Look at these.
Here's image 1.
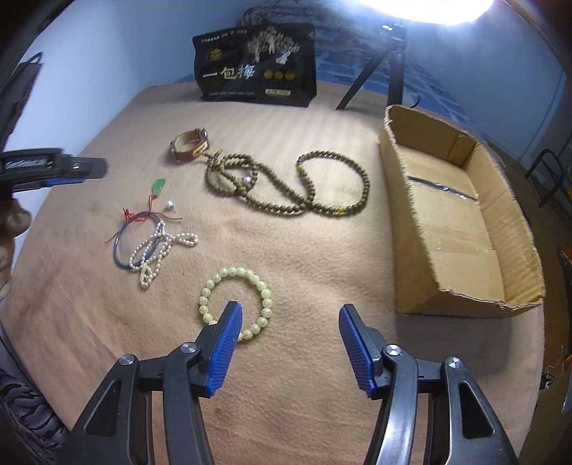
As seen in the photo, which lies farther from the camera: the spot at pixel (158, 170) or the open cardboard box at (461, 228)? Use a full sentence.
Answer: Between the spot at pixel (158, 170) and the open cardboard box at (461, 228), the greater distance from the camera belongs to the spot at pixel (158, 170).
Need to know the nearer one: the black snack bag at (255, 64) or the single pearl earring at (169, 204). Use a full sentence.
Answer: Between the black snack bag at (255, 64) and the single pearl earring at (169, 204), the one that comes first in depth is the single pearl earring.
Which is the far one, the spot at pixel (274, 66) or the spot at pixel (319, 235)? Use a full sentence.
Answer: Ranking the spot at pixel (274, 66) and the spot at pixel (319, 235) by depth, the farther comes out as the spot at pixel (274, 66).
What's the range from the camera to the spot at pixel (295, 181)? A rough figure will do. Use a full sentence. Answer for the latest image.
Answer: The spot at pixel (295, 181) sits 23 cm from the camera.
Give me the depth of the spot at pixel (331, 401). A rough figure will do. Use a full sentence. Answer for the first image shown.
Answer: The depth of the spot at pixel (331, 401) is 13 cm.
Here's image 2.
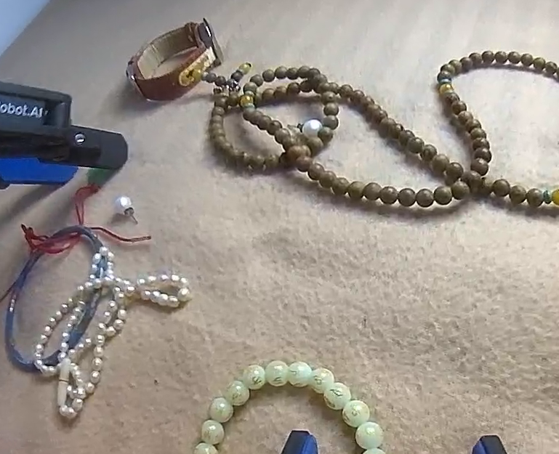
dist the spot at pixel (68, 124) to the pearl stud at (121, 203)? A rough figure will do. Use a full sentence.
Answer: The distance from the spot at pixel (68, 124) to the pearl stud at (121, 203) is 5 cm.
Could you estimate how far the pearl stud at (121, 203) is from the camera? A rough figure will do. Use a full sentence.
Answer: The pearl stud at (121, 203) appears at a camera distance of 20 cm.
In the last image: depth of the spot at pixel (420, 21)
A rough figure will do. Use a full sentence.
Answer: The distance between the lens and the spot at pixel (420, 21) is 23 cm.
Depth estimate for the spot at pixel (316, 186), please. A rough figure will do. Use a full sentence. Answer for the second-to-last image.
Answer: The spot at pixel (316, 186) lies at roughly 23 cm from the camera.
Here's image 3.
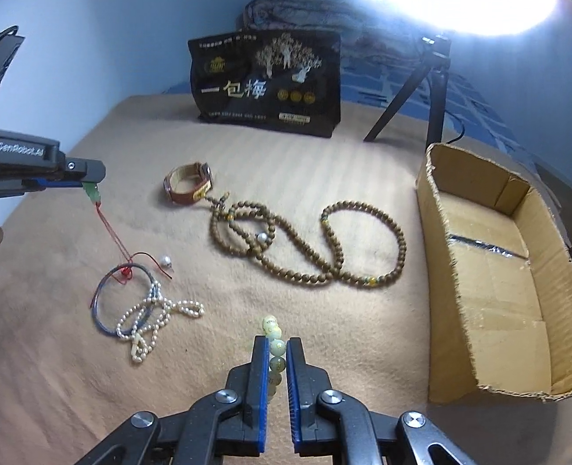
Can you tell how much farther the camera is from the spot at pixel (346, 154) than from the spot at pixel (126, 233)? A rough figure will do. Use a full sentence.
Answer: The depth gap between the spot at pixel (126, 233) and the farther spot at pixel (346, 154) is 9 cm.
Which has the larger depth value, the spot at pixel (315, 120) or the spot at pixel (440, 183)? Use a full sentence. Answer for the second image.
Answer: Between the spot at pixel (440, 183) and the spot at pixel (315, 120), the one that lies farther from the camera is the spot at pixel (315, 120).
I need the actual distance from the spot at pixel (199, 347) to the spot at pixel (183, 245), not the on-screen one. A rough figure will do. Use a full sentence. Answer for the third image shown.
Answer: The vector from the spot at pixel (199, 347) to the spot at pixel (183, 245) has a length of 11 cm.
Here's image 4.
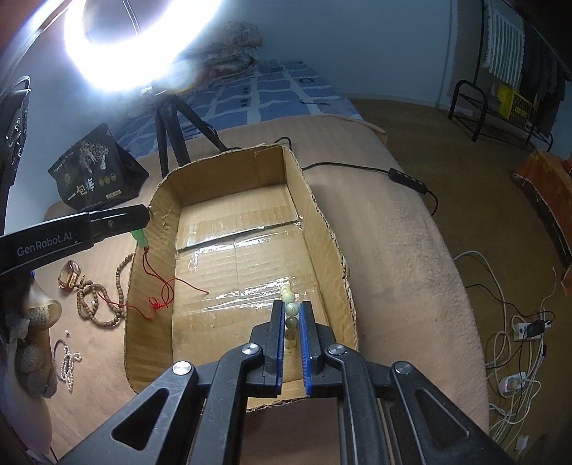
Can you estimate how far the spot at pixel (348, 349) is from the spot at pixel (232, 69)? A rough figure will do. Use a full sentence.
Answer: A string stretched from the spot at pixel (232, 69) to the spot at pixel (348, 349) would measure 109 cm.
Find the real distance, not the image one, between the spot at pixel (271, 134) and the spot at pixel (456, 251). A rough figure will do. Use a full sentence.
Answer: A string stretched from the spot at pixel (271, 134) to the spot at pixel (456, 251) would measure 66 cm.
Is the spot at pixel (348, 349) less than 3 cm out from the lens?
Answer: No.
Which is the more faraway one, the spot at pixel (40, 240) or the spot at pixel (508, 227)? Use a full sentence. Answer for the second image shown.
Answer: Ranking the spot at pixel (40, 240) and the spot at pixel (508, 227) by depth, the farther comes out as the spot at pixel (40, 240).
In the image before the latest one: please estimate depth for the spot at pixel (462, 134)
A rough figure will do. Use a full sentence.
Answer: The distance between the lens and the spot at pixel (462, 134) is 46 cm.
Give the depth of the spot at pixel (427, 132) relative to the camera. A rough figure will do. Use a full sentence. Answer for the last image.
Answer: In camera coordinates, the spot at pixel (427, 132) has a depth of 101 cm.
